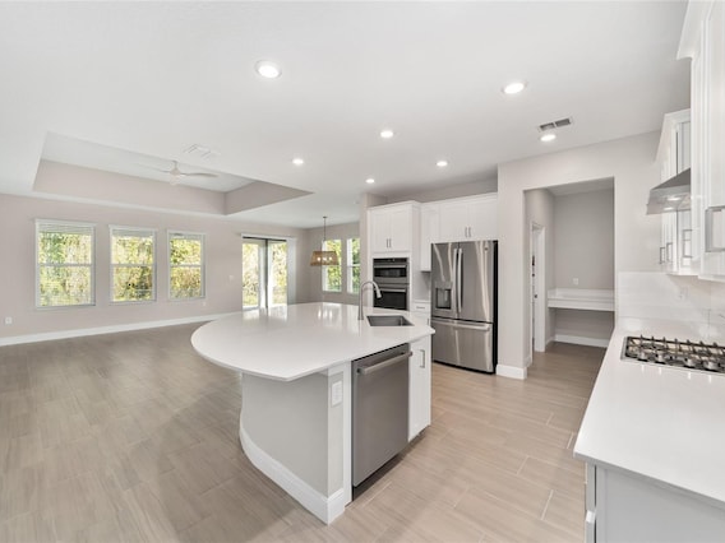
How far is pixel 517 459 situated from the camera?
7.45 feet

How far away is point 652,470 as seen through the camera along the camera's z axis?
31.8 inches

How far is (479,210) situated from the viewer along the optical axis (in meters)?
4.37

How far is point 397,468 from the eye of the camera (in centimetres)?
218

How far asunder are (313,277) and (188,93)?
8.07 m

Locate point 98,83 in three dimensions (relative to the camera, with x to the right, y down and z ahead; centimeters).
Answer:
(-183, -131, 223)

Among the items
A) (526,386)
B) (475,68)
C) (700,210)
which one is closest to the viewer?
(700,210)

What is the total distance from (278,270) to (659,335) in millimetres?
9007

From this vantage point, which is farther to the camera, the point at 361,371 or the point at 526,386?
the point at 526,386

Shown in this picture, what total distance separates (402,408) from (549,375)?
271 centimetres

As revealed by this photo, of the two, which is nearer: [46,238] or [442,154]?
[442,154]

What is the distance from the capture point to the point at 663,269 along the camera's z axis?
276 cm

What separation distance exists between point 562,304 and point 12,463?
250 inches

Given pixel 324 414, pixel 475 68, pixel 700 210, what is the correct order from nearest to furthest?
pixel 700 210 < pixel 324 414 < pixel 475 68

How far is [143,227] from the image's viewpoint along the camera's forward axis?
7.06 metres

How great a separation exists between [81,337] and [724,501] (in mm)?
8382

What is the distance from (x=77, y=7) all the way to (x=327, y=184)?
11.5 feet

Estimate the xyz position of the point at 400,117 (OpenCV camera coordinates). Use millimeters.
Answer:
(330, -1347, 2800)

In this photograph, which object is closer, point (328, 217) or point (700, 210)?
point (700, 210)

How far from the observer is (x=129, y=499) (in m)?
1.90

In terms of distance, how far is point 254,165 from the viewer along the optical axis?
13.4 feet

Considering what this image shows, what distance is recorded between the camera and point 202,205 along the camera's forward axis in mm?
7356

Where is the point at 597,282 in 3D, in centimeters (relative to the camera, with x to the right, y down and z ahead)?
(390, 18, 528)
